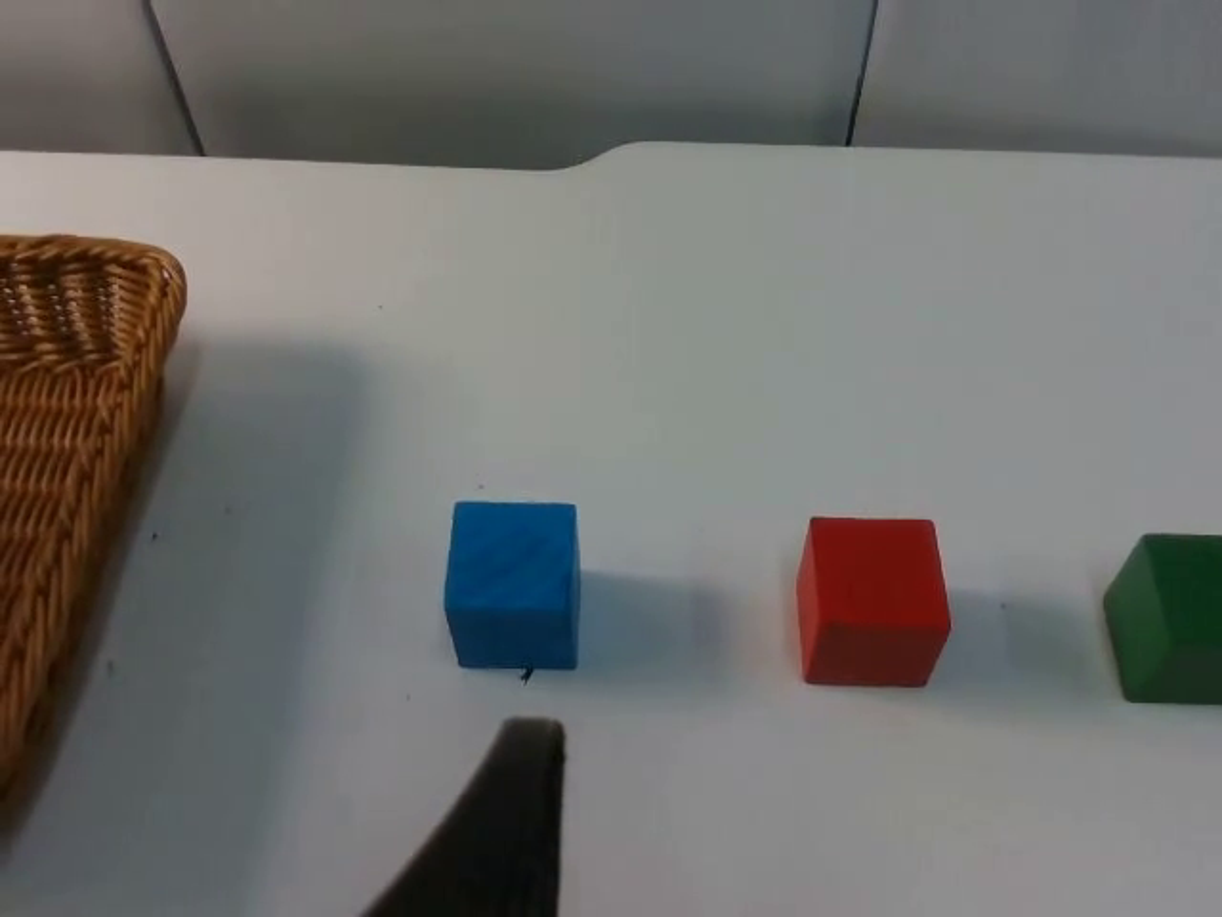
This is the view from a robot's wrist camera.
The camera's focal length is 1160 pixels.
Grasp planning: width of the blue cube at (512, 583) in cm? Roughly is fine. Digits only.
5
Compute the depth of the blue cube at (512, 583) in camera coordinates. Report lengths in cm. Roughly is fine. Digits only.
42
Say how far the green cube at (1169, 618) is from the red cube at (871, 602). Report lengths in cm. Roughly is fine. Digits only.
10
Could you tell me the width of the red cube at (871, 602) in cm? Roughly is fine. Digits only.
6
